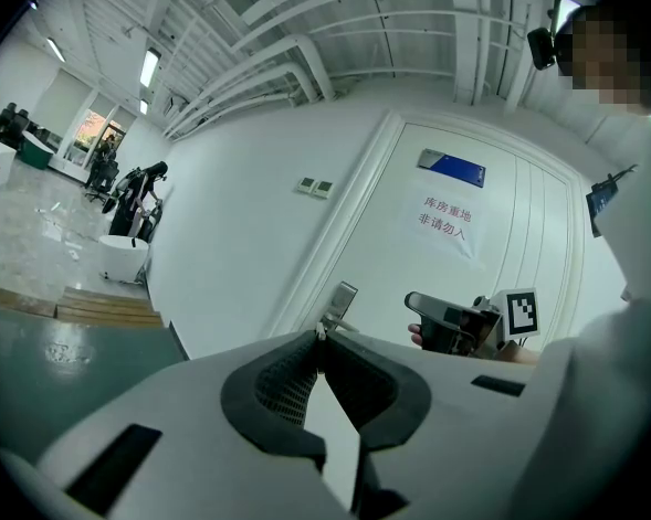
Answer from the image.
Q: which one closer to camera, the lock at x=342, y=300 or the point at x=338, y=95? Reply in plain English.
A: Should be the lock at x=342, y=300.
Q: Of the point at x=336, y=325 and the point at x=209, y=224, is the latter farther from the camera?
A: Yes
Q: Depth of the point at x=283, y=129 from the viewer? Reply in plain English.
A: 103.5 cm.
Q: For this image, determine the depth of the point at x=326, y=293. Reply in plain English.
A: About 66.6 cm.
